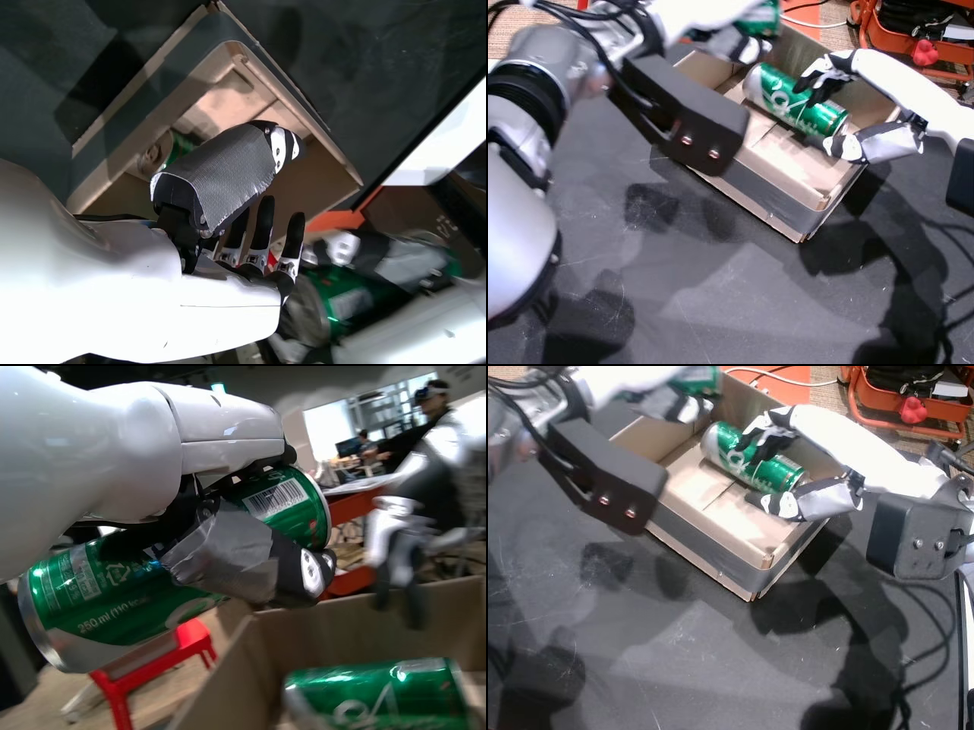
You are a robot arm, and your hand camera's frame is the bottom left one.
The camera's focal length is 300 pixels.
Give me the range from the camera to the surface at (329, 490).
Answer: Approximately 1487 millimeters.
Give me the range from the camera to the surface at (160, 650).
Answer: Approximately 997 millimeters.
